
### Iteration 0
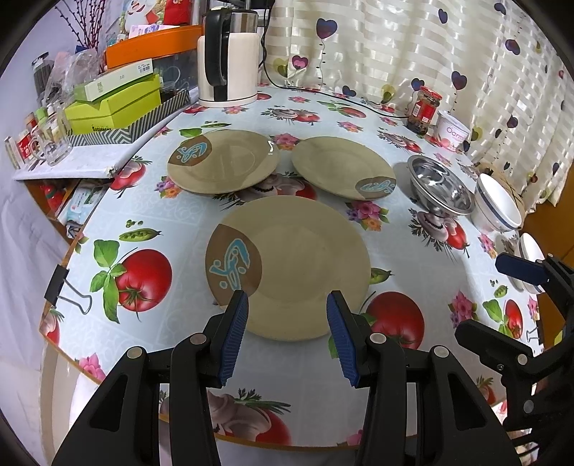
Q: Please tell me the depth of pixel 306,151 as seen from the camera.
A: 29.3 centimeters
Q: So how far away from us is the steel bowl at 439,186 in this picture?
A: 29.2 centimeters
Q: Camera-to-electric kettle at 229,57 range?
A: 31.9 centimeters
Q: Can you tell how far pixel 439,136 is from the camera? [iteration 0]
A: 45.8 centimeters
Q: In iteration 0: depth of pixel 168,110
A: 37.9 centimeters

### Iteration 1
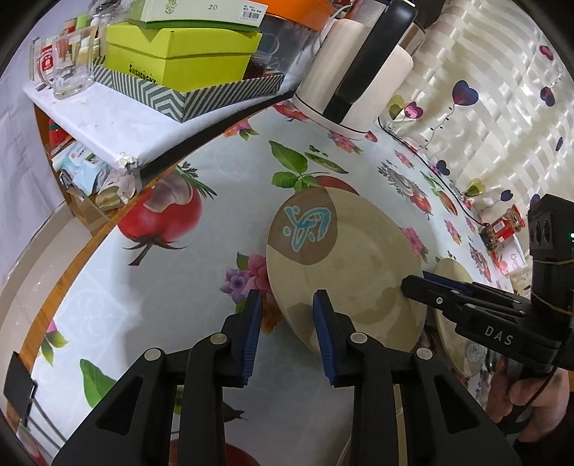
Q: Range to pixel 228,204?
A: 16.0 centimeters
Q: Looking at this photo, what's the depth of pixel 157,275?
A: 11.5 centimeters

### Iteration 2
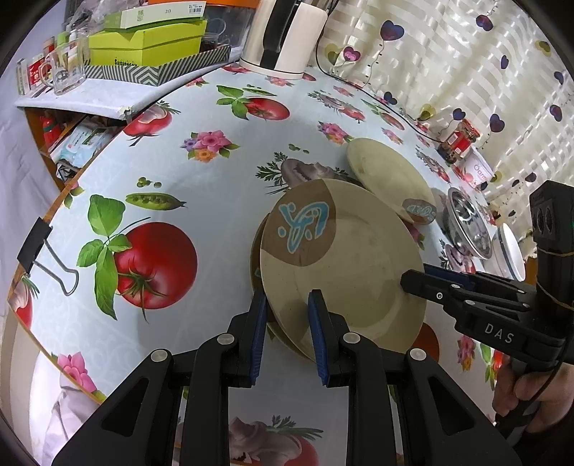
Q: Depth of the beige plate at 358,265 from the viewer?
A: 16.6 centimeters
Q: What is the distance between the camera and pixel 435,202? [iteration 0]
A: 23.7 centimeters
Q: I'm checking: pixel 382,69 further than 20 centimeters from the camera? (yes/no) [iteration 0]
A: yes
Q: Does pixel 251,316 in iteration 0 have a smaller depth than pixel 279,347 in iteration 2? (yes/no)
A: no
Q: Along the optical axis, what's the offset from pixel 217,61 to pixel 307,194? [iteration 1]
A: -3.3 centimeters
